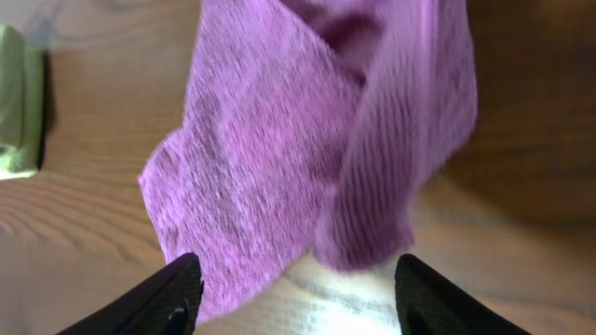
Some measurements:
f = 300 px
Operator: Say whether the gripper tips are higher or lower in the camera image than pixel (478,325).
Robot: Higher
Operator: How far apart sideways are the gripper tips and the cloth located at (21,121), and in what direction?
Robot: Left: 29.6 cm
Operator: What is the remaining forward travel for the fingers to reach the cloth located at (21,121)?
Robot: 23.9 cm
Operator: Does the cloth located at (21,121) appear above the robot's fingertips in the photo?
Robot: Yes
